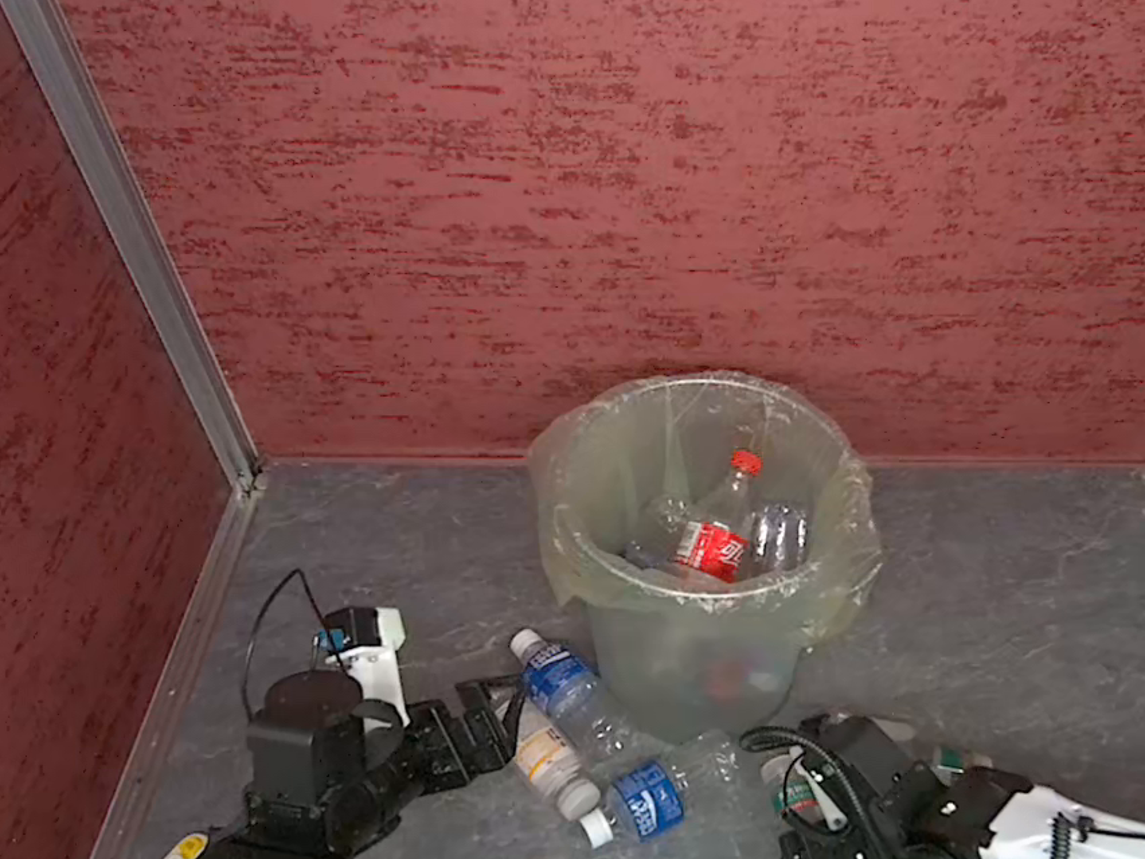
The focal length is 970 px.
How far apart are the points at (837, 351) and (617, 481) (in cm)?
35.1
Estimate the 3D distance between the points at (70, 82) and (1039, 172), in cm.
90.9
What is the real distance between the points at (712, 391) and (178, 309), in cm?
61.5
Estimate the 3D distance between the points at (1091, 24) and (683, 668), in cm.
67.8
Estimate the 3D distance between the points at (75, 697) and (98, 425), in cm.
26.8
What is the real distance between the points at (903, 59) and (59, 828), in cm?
105.1
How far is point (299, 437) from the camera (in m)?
1.259
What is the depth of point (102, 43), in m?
0.876
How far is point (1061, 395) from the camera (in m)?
1.181
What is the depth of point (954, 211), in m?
0.988
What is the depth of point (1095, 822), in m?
0.571
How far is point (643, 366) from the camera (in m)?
1.142
